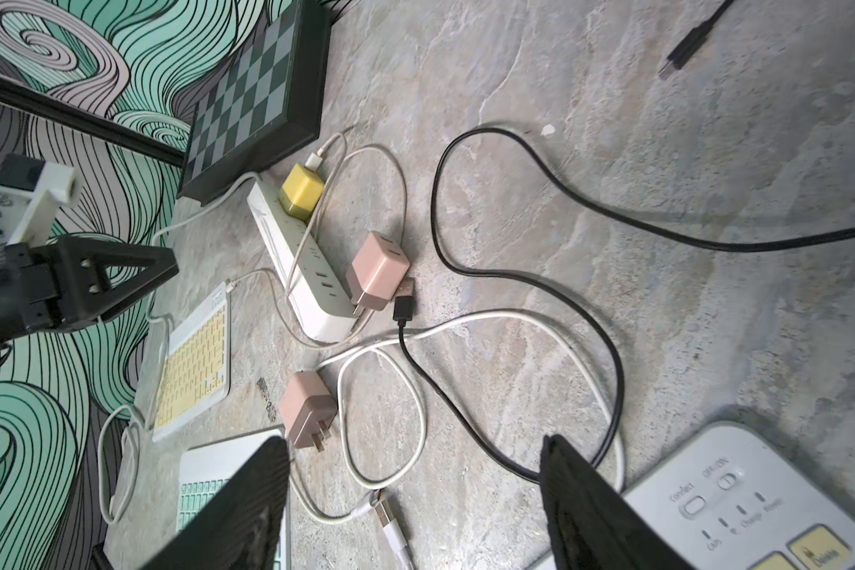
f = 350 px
Camera's-eye view: which sideways move, left or right, would risk hitting the white power strip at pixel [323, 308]? Answer: left
To close the sideways distance to the white power strip, should the arm shift right or left as seen by the wrist camera? Answer: left
